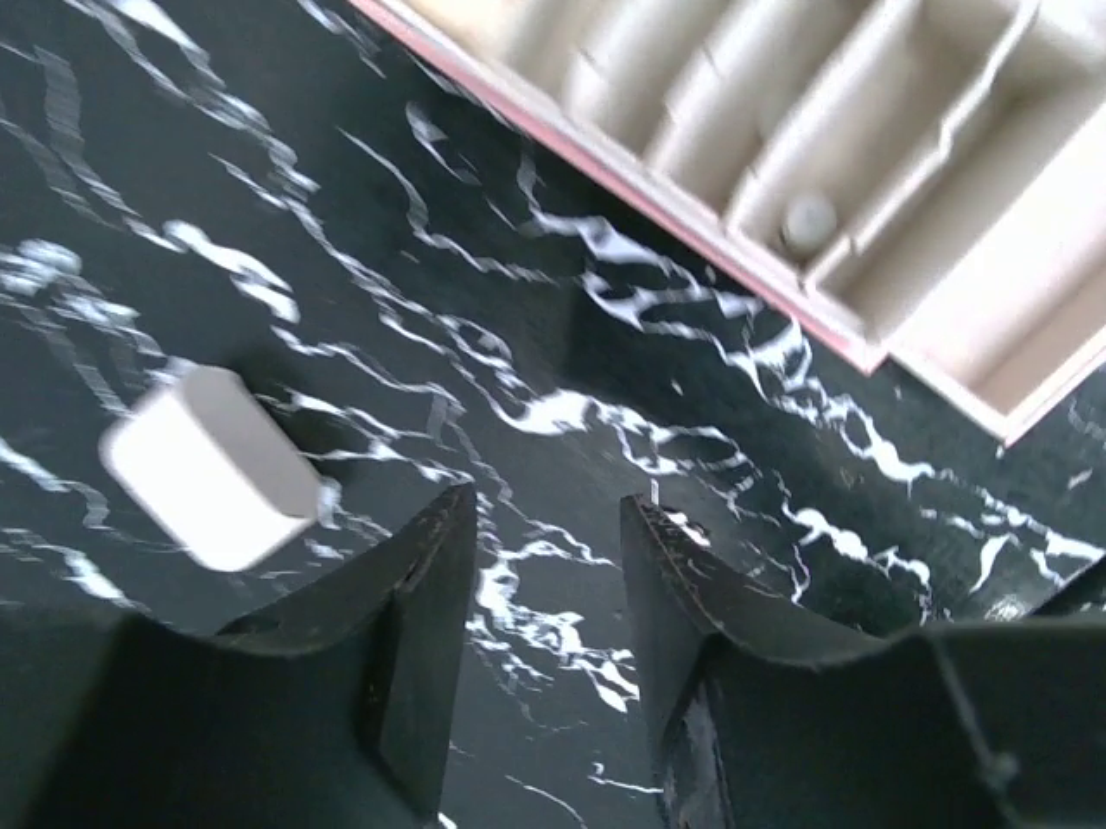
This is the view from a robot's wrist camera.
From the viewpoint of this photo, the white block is 23.6 centimeters away.
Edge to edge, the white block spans 7.2 centimeters.
